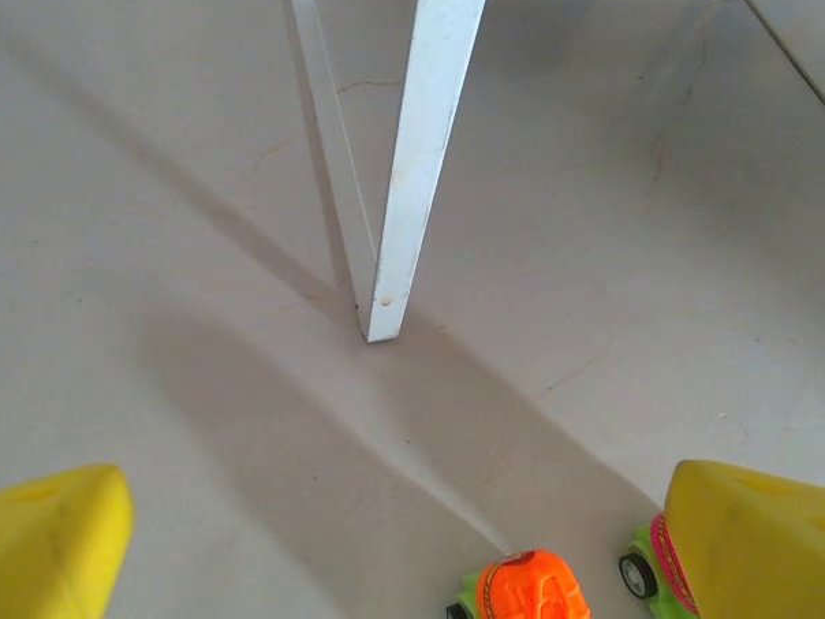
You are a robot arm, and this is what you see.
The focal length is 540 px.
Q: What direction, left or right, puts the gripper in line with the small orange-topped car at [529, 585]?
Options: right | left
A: right
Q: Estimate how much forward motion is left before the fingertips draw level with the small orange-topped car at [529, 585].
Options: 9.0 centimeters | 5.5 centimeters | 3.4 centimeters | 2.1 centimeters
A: 2.1 centimeters
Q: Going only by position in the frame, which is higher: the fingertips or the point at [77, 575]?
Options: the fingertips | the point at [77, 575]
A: the fingertips
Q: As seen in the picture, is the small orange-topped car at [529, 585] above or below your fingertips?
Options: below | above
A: below
